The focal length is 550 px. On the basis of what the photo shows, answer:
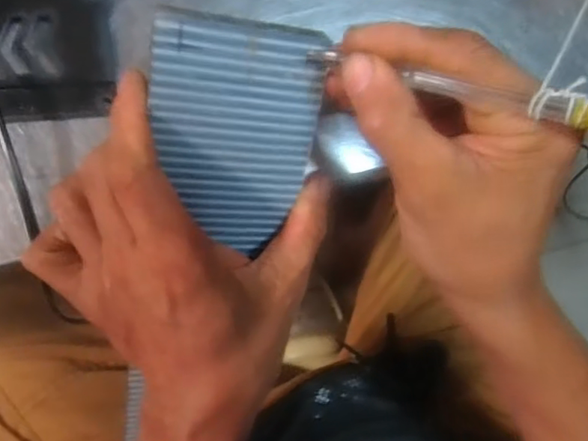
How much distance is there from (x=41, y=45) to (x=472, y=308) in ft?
0.757

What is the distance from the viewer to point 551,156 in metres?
0.191

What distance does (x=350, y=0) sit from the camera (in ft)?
0.946

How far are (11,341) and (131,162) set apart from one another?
0.328 metres

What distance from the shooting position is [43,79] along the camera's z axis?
0.265 metres

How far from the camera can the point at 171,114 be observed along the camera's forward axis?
0.224 metres

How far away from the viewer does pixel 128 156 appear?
0.219 meters

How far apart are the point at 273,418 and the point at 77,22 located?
0.304 metres

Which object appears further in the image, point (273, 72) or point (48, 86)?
point (48, 86)

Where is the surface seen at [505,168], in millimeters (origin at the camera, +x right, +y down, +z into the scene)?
(77, -19, 195)

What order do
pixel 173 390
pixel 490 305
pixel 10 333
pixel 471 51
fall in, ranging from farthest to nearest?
pixel 10 333
pixel 173 390
pixel 490 305
pixel 471 51

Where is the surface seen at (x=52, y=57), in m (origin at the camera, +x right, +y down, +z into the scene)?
(-0.114, -0.077, 0.265)

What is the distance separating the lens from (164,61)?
212mm

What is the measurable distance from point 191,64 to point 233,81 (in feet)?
0.059

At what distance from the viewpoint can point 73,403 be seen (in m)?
0.458

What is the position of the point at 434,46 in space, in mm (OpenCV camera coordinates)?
(50, -62, 193)

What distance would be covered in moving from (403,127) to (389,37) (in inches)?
1.34

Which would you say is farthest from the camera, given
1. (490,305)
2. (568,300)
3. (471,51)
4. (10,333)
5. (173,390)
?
(568,300)

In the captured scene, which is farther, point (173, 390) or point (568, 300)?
point (568, 300)

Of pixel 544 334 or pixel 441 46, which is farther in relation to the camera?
pixel 544 334

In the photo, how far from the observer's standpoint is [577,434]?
0.850ft

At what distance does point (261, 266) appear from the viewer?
251 millimetres

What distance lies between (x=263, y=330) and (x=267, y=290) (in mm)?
18
